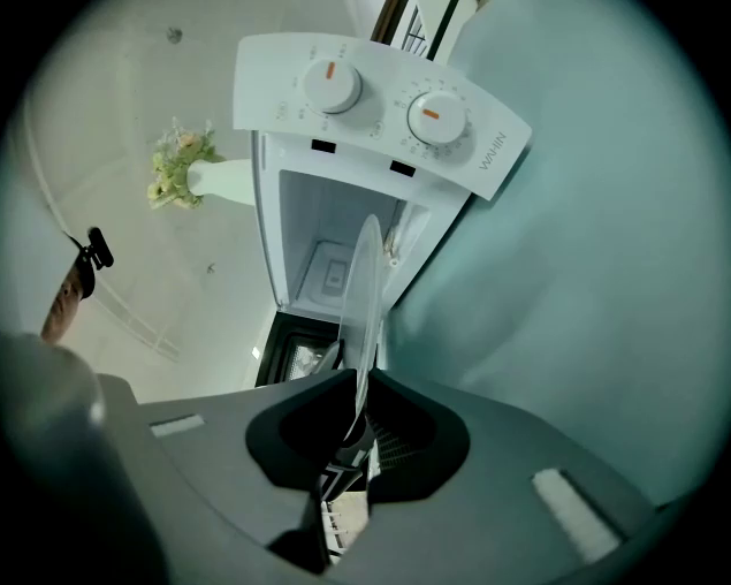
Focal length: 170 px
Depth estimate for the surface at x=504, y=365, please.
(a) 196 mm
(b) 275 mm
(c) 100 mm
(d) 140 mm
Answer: c
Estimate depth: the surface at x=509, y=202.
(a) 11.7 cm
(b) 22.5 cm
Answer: a
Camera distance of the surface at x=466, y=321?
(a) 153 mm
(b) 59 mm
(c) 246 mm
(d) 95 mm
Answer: a
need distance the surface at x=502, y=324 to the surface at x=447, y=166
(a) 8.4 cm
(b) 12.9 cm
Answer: b
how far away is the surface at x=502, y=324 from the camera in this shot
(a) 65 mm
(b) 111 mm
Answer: b
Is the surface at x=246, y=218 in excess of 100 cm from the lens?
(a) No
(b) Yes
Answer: b
